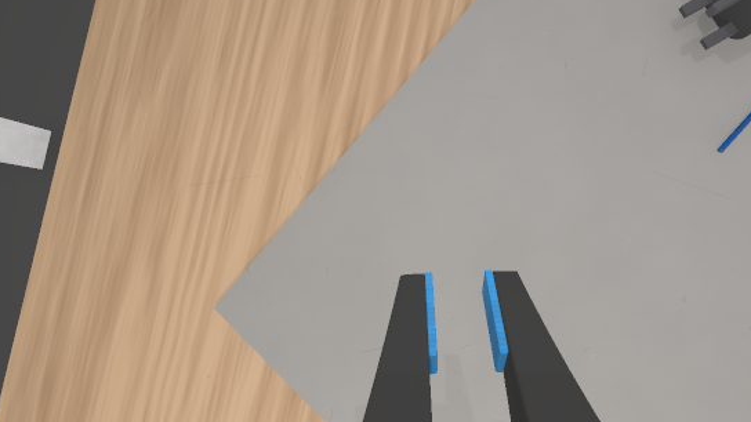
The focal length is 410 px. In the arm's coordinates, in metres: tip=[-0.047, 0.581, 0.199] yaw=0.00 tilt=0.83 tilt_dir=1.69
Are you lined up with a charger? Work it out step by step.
Charger: at (746, 6)
Spot straight below the gripper: (465, 260)
Gap right in the image: about 0.151 m
Gap up in the image: about 0.130 m
Image right, in the arm's axes = (cos(yaw), sin(yaw)) = (cos(0.00), sin(0.00)) = (1.000, 0.000)
Image up, in the arm's axes = (-sin(yaw), cos(yaw)) = (0.000, 1.000)
Move = gap right * image right + gap up * image up = 0.151 * (1.000, 0.000) + 0.130 * (0.000, 1.000) = (0.151, 0.130) m
Target = tip + move = (-0.047, 0.581) + (0.151, 0.130) = (0.104, 0.711) m
Length of the move = sqrt(0.151^2 + 0.130^2) = 0.199 m
Lined up (within 0.02 m)? 0.199 >= 0.02, so no
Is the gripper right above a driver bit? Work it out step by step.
Driver bit: at (744, 123)
Spot straight below the gripper: (465, 260)
Gap right in the image: about 0.160 m
Gap up in the image: about 0.073 m
Image right, in the arm's axes = (cos(yaw), sin(yaw)) = (cos(0.00), sin(0.00)) = (1.000, 0.000)
Image up, in the arm's axes = (-sin(yaw), cos(yaw)) = (0.000, 1.000)
Move = gap right * image right + gap up * image up = 0.160 * (1.000, 0.000) + 0.073 * (0.000, 1.000) = (0.160, 0.073) m
Target = tip + move = (-0.047, 0.581) + (0.160, 0.073) = (0.113, 0.654) m
Length of the move = sqrt(0.160^2 + 0.073^2) = 0.176 m
Lined up (within 0.02 m)? 0.176 >= 0.02, so no
